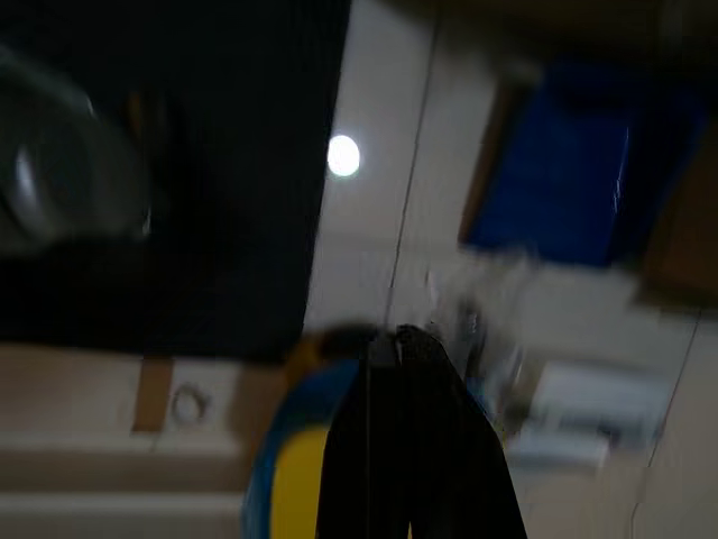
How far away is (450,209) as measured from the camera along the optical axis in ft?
2.27

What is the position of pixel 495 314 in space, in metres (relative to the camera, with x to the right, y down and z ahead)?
(0.223, 0.083, 0.745)

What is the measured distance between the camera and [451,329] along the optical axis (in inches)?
28.68

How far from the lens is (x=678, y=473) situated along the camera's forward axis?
935 mm

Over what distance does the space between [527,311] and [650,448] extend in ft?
1.42

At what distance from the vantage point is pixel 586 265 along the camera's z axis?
0.78m

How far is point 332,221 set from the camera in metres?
0.66

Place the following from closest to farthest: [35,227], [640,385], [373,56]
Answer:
1. [35,227]
2. [373,56]
3. [640,385]

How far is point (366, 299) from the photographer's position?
695mm

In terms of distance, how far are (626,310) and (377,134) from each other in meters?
0.56

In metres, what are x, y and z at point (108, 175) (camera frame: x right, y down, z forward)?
(-0.160, -0.056, 0.289)

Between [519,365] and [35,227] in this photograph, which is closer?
[35,227]

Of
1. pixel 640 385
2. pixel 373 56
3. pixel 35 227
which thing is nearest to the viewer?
pixel 35 227

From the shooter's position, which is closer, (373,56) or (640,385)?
(373,56)

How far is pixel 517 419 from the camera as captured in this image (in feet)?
2.59

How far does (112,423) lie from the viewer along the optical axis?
2.151 ft

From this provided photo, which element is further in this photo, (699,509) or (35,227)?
(699,509)

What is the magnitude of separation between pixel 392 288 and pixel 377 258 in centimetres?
5.2

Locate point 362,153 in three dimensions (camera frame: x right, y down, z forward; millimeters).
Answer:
(5, -157, 643)

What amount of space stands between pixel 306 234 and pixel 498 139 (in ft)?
1.06

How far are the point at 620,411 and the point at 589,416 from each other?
0.235 ft

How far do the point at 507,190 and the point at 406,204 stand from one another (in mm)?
163

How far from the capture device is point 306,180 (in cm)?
63.5
